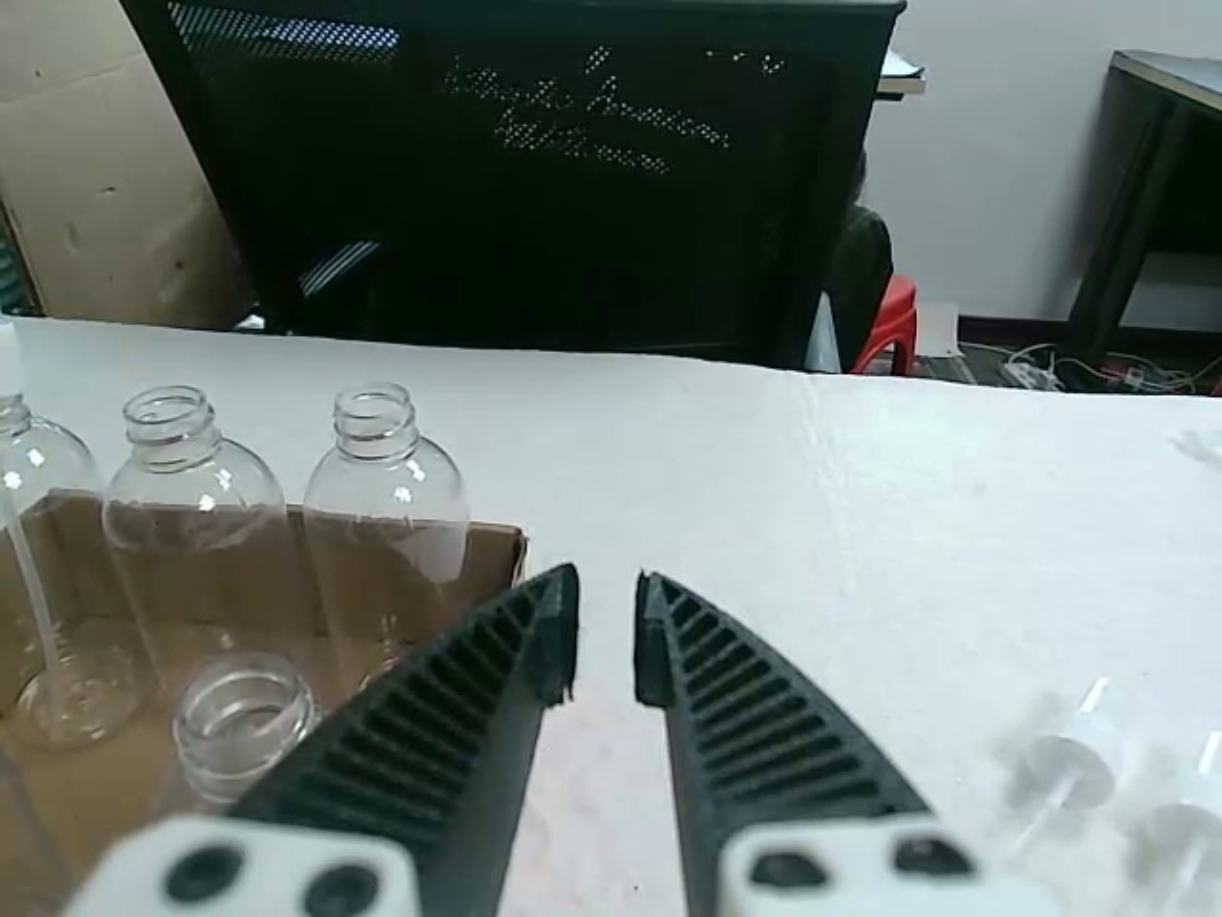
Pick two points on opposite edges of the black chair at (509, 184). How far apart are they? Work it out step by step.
Actual size ≈ 46.7 cm
Endpoints: (209, 184), (848, 184)
Apparent size = 848 - 209 = 639 px
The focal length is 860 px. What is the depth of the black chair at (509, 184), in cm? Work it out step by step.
Distance from the camera = focal length · actual size / apparent size = 860 · 46.7 / 639 = 62.9 cm
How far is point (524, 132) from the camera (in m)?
0.563
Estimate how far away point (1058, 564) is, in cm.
35.6
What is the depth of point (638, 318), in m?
0.673
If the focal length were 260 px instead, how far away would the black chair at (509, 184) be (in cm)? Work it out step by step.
Distance from the camera = focal length · actual size / apparent size = 260 · 46.7 / 639 = 19.0 cm
